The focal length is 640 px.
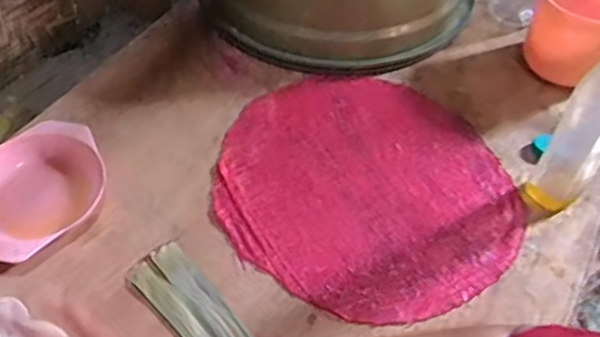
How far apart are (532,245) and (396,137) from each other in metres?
0.199

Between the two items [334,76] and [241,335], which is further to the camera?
[334,76]

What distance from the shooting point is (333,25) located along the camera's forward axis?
874 mm

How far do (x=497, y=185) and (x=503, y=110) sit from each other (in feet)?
0.429

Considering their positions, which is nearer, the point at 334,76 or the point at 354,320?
the point at 354,320

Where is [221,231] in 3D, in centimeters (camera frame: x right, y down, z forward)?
(-8.5, 6.8, 69.9)

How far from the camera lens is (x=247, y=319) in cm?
63.5

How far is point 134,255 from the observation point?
66.9 cm

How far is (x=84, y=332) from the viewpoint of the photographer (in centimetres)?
60.6

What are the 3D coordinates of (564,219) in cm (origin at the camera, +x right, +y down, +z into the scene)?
(29.0, 5.5, 72.6)

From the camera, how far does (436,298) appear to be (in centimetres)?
65.6

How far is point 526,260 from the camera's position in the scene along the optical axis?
688 mm

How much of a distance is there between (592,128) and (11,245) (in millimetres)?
607

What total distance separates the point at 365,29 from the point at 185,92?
260mm

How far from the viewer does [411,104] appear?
834 mm

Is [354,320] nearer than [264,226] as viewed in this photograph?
Yes

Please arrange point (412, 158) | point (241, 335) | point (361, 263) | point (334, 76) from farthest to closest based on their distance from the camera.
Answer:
point (334, 76) → point (412, 158) → point (361, 263) → point (241, 335)

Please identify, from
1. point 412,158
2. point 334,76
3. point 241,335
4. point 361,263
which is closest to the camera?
point 241,335

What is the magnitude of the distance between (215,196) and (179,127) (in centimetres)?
12.0

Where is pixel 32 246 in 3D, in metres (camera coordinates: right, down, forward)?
(-0.271, 0.079, 0.646)

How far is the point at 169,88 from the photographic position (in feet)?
2.776

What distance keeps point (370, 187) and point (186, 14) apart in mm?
416

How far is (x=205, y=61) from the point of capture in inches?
34.65
